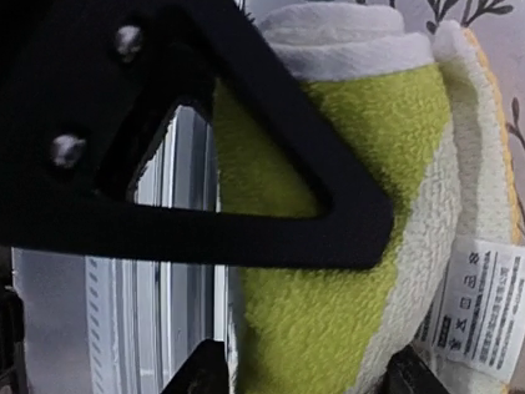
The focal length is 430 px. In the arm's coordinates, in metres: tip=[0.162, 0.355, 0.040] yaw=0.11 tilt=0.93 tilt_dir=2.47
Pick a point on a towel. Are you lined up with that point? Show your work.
Towel: at (322, 334)
Going straight down, the gripper lands at: (300, 356)
Gap right in the picture ≈ 0.011 m
Gap up in the picture ≈ 0.009 m
Picture right, in the arm's axes = (cos(yaw), sin(yaw)) = (cos(0.11), sin(0.11)) = (0.994, 0.110)
Picture up, in the arm's axes = (-sin(yaw), cos(yaw)) = (-0.110, 0.994)
Move = gap right * picture right + gap up * picture up = 0.011 * (0.994, 0.110) + 0.009 * (-0.110, 0.994) = (0.010, 0.010) m
New position = tip + move = (0.162, 0.355) + (0.010, 0.010) = (0.172, 0.365) m
Distance to move = sqrt(0.010^2 + 0.010^2) = 0.014 m
Lined up (within 0.02 m)? 0.014 < 0.02, so yes
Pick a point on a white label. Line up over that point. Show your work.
White label: at (474, 326)
Going straight down, the gripper lands at: (300, 356)
Gap right in the picture ≈ 0.034 m
Gap up in the picture ≈ 0.005 m
Picture right, in the arm's axes = (cos(yaw), sin(yaw)) = (cos(0.11), sin(0.11)) = (0.994, 0.110)
Picture up, in the arm's axes = (-sin(yaw), cos(yaw)) = (-0.110, 0.994)
Move = gap right * picture right + gap up * picture up = 0.034 * (0.994, 0.110) + 0.005 * (-0.110, 0.994) = (0.033, 0.009) m
New position = tip + move = (0.162, 0.355) + (0.033, 0.009) = (0.195, 0.364) m
Distance to move = sqrt(0.033^2 + 0.009^2) = 0.034 m
Already lined up (within 0.02 m)? 0.034 >= 0.02, so no
